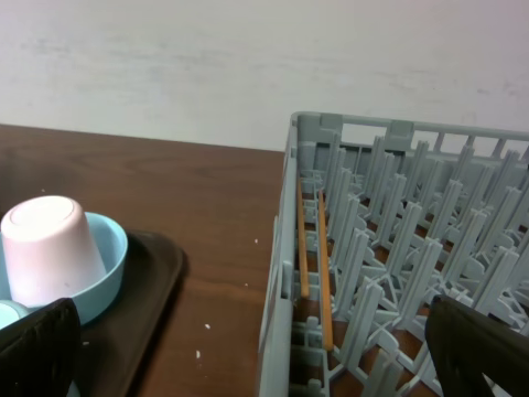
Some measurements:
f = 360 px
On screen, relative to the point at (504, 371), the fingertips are higher.
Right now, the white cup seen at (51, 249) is 20.5 cm from the gripper tips.
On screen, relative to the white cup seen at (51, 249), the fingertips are lower.
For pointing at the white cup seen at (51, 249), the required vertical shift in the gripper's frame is down.
